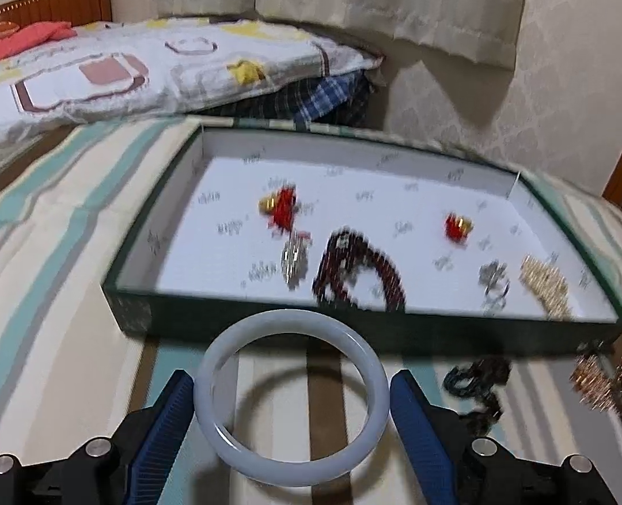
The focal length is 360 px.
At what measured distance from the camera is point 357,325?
0.157 metres

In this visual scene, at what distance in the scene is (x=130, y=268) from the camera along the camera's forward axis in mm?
169

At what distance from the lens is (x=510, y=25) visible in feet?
2.064

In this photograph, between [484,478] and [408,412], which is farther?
[408,412]

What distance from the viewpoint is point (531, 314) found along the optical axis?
0.702 feet

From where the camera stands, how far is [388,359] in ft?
0.569

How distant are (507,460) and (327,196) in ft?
0.806

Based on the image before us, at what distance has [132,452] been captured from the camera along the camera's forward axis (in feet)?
0.216

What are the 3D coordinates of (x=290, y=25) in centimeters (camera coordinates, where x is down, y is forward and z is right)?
(-77.3, 102.1, -5.8)

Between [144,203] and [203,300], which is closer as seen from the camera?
[203,300]

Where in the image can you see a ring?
(495, 279)

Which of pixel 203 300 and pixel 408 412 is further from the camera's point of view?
pixel 203 300

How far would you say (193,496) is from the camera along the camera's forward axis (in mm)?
108

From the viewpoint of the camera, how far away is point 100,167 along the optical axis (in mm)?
291

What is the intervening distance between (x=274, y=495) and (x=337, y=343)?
2.63 inches

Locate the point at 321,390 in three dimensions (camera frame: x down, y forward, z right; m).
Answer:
(0.064, 0.156, 0.005)

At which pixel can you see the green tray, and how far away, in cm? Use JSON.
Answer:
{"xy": [466, 334], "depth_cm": 16.5}

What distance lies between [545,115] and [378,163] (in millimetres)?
707

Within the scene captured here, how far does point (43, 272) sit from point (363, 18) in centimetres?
95.3
